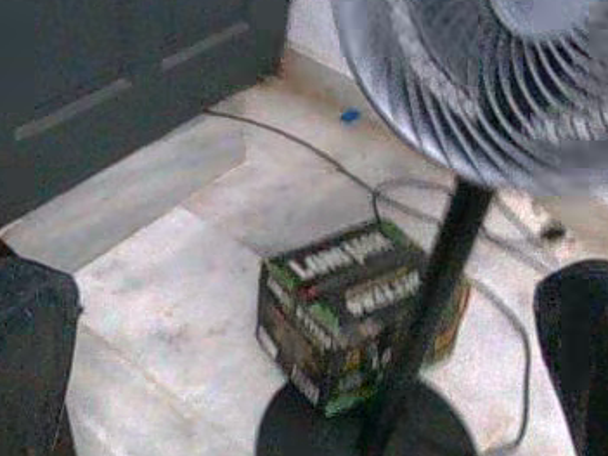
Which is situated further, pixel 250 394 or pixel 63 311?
pixel 250 394

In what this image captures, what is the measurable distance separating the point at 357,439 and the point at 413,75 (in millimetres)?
569

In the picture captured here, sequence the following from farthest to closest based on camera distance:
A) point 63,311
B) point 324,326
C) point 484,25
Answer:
point 324,326 > point 484,25 > point 63,311

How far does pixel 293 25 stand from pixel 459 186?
0.93 metres

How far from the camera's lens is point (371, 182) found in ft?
4.28

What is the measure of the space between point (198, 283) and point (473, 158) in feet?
2.29

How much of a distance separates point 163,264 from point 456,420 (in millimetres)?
495

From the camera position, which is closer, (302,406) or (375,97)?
(375,97)

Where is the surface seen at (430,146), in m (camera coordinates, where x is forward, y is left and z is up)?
(0.463, -0.080, 0.052)

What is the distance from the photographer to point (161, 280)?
42.71 inches

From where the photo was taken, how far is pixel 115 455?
2.871 ft

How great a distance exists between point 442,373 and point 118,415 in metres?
0.46

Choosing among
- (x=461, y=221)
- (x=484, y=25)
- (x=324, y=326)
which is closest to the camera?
(x=484, y=25)

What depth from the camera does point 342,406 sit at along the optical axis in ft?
3.05

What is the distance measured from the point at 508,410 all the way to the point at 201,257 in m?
0.51

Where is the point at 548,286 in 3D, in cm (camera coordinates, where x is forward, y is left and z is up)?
(10.4, -3.5, -0.9)

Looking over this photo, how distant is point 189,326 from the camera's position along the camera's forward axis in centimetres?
102.9

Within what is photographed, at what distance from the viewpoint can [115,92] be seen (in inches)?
46.26

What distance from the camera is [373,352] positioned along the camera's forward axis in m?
0.89

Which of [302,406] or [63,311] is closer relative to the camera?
[63,311]

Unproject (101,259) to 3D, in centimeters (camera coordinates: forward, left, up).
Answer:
(109.9, 32.2, -5.0)

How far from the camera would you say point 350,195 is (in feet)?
4.18

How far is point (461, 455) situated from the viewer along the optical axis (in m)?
0.91
